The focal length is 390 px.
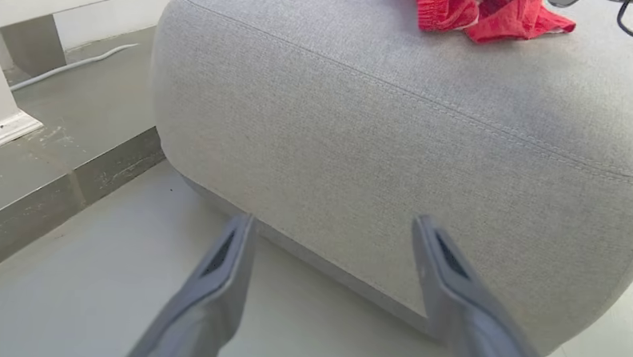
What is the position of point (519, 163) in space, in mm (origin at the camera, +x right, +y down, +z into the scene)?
(154, -11, 295)

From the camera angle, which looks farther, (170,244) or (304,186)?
(170,244)

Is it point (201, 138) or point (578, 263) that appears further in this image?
point (201, 138)

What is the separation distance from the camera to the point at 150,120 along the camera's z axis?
636mm

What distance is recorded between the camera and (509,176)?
29.7 centimetres

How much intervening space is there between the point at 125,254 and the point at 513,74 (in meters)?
0.504

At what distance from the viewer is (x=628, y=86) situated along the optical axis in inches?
13.73

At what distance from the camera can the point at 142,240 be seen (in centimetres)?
54.5

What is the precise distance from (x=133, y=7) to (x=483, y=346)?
1.003 m

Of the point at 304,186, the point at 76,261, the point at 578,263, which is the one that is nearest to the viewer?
the point at 578,263

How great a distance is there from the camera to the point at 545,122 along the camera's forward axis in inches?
11.76

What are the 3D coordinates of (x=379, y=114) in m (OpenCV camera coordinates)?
(0.052, -0.052, 0.328)

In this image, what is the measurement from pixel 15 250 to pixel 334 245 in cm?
41.9

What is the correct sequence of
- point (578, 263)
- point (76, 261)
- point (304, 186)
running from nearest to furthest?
point (578, 263)
point (304, 186)
point (76, 261)

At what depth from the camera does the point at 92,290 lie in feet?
1.565

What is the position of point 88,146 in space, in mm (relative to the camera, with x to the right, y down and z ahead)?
(-331, -46, 568)

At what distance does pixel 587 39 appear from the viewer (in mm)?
390

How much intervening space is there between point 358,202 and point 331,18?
0.172 m

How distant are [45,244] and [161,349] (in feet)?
1.860

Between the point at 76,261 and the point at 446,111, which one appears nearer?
the point at 446,111

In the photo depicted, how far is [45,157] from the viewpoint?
0.539 m

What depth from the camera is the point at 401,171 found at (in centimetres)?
32.8

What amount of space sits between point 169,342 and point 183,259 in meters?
0.498
